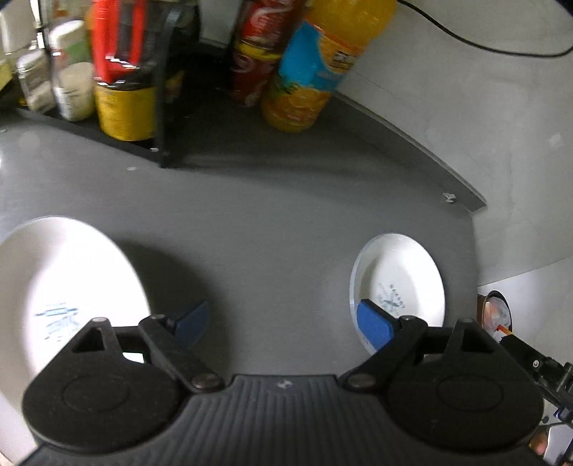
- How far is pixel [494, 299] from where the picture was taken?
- About 24.5 in.
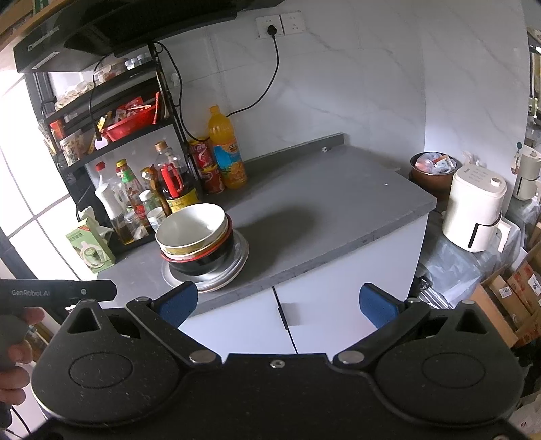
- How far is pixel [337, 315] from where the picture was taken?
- About 27.4 in.
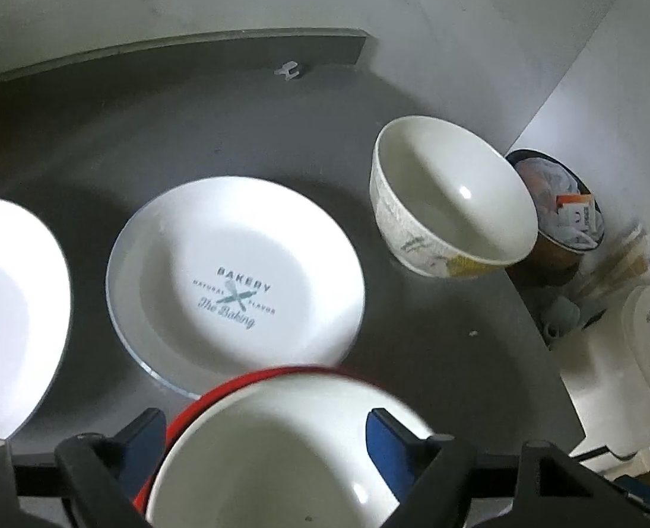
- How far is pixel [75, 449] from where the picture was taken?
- About 3.0 in.
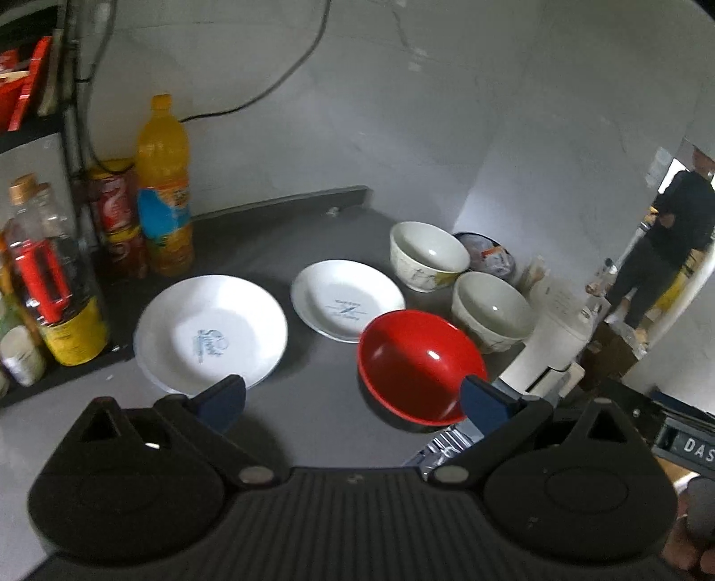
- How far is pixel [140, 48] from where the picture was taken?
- About 10.8 in.
